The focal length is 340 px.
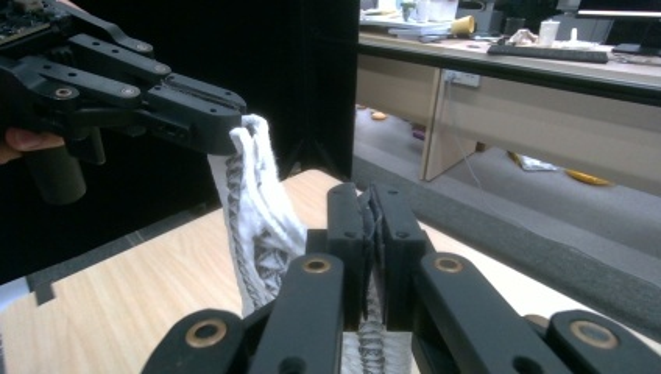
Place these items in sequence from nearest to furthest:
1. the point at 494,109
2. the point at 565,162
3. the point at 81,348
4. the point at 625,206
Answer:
the point at 81,348 < the point at 565,162 < the point at 494,109 < the point at 625,206

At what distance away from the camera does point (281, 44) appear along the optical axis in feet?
4.577

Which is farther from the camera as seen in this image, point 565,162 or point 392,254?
point 565,162

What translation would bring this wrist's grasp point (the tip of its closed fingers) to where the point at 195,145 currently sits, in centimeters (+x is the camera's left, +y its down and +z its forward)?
(7.2, -2.6, 4.6)

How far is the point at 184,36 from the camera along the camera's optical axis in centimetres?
112.3

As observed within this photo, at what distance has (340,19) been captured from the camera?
52.03 inches

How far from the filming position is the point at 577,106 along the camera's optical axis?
1279mm

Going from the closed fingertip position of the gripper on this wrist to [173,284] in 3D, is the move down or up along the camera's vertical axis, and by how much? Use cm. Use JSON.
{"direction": "down", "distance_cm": 14.0}

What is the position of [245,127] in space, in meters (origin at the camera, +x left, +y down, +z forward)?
(0.039, -0.028, 0.158)

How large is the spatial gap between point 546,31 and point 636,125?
0.571 m

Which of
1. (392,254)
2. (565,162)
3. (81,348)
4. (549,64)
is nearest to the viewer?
(392,254)

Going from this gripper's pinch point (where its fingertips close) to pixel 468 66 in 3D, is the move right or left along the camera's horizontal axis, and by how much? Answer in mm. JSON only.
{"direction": "right", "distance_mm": 440}

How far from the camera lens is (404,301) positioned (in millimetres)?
78

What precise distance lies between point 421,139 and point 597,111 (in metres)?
1.147

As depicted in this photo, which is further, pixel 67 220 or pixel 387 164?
pixel 387 164

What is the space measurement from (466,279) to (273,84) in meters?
1.486

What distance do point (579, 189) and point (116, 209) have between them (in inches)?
85.43

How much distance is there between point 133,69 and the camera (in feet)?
0.533

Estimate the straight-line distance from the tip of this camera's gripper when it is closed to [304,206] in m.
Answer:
0.566

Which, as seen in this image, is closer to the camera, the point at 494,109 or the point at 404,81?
the point at 494,109

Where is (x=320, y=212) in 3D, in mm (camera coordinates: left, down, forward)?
(18, 50, 657)

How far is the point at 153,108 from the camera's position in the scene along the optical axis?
0.493 feet

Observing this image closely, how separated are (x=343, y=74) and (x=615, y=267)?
4.389 feet

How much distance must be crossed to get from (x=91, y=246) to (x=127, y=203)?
194 millimetres

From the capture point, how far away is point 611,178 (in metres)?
1.300

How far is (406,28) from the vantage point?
1.655 metres

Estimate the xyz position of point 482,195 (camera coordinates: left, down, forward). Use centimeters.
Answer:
(-79.6, 4.6, 176.5)
